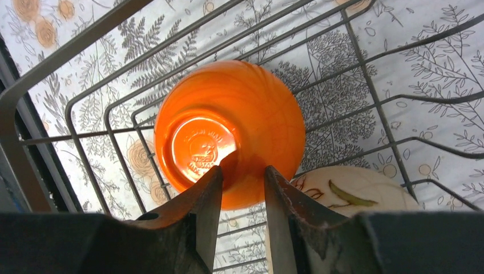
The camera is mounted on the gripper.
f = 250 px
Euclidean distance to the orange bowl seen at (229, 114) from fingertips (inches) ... 1.4
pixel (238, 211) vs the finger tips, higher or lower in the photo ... lower
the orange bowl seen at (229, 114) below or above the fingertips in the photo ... above
